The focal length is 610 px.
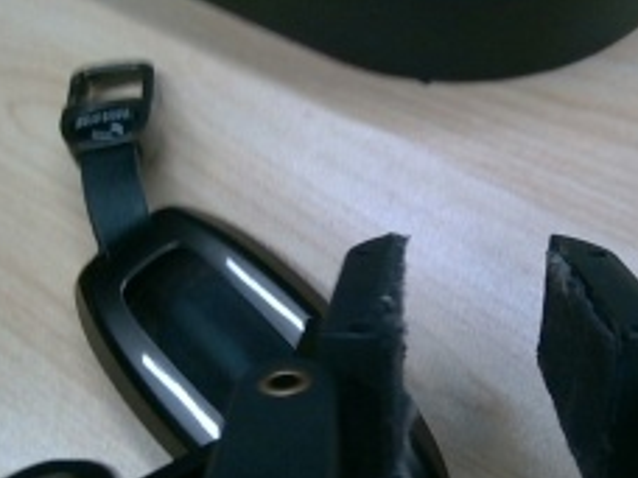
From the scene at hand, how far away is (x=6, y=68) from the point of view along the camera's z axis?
190 mm

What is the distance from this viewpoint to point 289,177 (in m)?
0.158

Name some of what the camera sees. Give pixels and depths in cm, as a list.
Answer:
- black key fob (180,336): 12.5 cm

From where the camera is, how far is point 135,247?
0.448 ft

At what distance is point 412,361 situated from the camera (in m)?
0.130

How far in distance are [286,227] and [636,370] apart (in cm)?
9.7

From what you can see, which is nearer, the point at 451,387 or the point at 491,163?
the point at 451,387

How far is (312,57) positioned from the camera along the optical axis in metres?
0.176

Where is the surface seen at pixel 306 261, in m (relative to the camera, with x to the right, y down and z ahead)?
(-0.002, 0.005, 0.145)

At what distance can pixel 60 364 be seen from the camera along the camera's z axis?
0.143m

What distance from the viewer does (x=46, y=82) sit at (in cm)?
18.5

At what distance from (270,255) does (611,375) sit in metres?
0.091

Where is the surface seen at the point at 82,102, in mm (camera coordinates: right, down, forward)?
(-57, -33, 162)

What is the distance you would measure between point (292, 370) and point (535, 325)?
0.076 meters

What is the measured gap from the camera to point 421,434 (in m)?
0.114

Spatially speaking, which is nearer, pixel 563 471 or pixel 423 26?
pixel 563 471

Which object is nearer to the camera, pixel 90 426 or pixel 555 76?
pixel 90 426

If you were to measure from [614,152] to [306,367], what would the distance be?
4.45 inches
